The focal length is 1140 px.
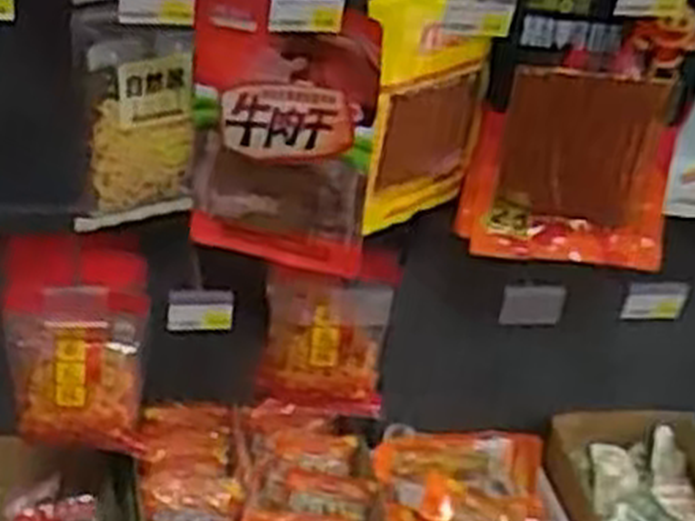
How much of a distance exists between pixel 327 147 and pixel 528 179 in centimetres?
22.1

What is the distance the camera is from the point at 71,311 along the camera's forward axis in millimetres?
1066

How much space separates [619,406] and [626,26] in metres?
0.635

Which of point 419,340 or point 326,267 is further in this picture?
point 419,340

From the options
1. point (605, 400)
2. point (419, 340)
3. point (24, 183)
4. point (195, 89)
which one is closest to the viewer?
point (195, 89)

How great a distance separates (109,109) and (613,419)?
32.58 inches

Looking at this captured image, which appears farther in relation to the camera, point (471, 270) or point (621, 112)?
point (471, 270)

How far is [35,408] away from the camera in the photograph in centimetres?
113.4

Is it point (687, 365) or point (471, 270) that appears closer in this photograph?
point (471, 270)

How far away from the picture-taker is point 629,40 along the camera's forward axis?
1.050 m

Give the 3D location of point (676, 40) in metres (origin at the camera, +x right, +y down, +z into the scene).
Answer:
(0.295, -0.199, 1.056)

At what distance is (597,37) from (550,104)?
7.7cm

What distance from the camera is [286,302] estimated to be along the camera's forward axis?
123.0 centimetres

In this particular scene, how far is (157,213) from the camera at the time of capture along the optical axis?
1.110m

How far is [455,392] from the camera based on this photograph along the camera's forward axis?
1.414m

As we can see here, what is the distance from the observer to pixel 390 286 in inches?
43.59

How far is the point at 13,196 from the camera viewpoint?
3.839 feet

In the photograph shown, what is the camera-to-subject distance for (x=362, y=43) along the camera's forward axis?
0.960m

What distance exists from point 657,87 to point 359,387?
1.446 ft

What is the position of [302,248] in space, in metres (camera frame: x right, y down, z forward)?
(-0.044, -0.011, 1.085)

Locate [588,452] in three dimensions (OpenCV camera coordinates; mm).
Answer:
(307, 247, 1493)

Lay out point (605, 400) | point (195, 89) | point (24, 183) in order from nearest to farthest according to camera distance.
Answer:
point (195, 89) < point (24, 183) < point (605, 400)

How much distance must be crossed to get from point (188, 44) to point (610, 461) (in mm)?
816
